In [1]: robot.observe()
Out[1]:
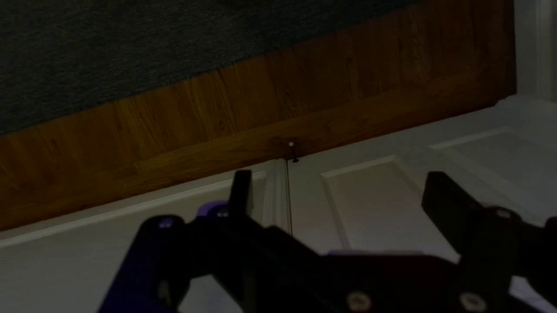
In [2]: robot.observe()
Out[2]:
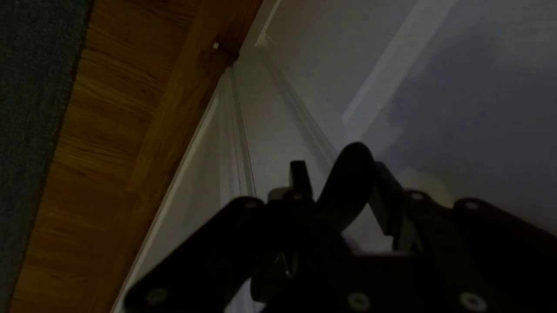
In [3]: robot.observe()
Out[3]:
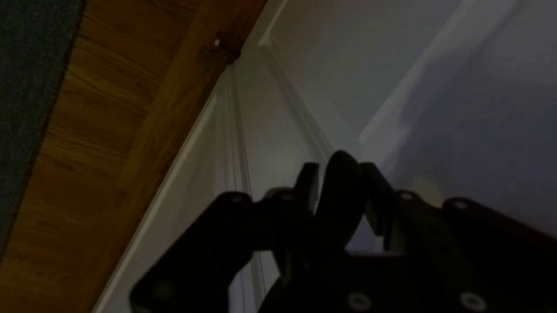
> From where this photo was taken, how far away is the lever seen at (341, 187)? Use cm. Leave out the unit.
16
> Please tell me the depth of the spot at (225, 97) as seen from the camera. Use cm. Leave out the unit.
76
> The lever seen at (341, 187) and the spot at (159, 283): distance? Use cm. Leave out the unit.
10
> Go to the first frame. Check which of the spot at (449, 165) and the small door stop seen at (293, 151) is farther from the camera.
small door stop seen at (293, 151)
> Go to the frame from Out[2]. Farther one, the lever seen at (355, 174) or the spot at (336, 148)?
spot at (336, 148)
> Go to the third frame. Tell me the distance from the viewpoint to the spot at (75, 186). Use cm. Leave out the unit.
110
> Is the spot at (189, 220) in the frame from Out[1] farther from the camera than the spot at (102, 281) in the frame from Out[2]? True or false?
False.
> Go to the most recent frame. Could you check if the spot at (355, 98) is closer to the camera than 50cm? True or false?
True.
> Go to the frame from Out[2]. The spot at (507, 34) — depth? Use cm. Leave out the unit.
18
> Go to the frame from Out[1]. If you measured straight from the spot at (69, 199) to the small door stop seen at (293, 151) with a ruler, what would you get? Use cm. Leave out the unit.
95
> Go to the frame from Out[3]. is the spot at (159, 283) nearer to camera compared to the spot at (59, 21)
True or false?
True.
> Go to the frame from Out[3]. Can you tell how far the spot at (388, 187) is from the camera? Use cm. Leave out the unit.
14
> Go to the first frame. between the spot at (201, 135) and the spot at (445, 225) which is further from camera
spot at (201, 135)
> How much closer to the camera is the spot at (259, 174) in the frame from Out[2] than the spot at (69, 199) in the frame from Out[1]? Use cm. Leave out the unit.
89
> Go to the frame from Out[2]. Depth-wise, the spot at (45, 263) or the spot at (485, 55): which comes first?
spot at (485, 55)
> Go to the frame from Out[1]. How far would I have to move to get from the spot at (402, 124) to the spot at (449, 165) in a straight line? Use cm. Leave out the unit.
38
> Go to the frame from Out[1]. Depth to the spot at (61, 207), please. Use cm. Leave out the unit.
133
